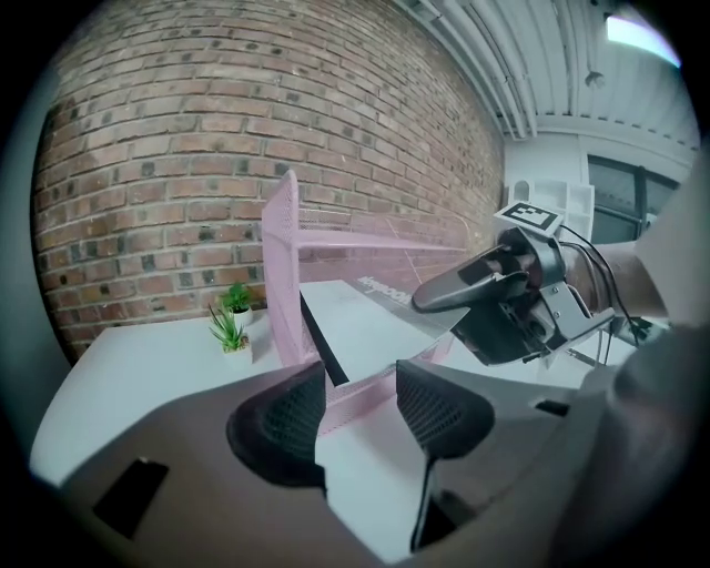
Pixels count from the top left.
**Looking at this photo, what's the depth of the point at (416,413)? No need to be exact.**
3 inches.

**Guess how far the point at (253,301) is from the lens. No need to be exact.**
18 inches.

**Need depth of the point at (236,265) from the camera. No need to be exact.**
16 inches.

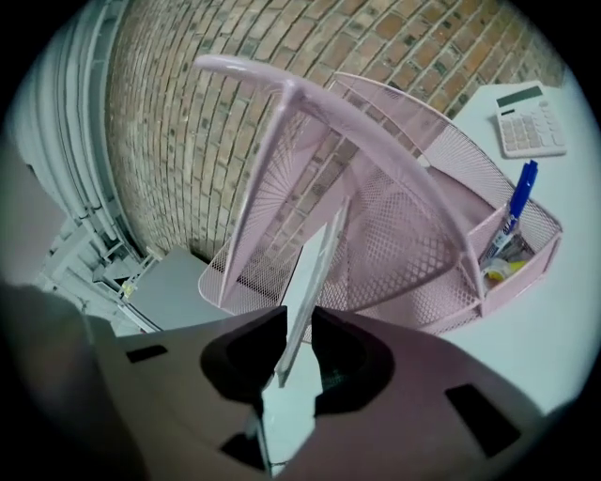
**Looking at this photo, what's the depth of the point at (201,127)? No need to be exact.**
14 inches.

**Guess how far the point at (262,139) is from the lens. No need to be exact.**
15 inches.

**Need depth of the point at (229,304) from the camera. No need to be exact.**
7 inches.

